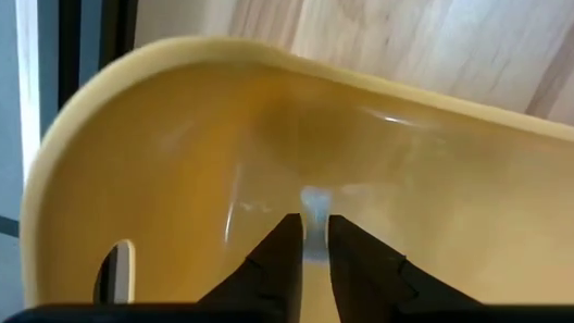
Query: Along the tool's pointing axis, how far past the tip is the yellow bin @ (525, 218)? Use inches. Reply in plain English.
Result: The forward distance from the fingertips along the tool axis to the yellow bin @ (525, 218) is 0.6 inches.
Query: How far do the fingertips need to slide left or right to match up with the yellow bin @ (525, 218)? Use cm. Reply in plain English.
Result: The left-right offset of the yellow bin @ (525, 218) with respect to the end effector is 7.6 centimeters to the right.
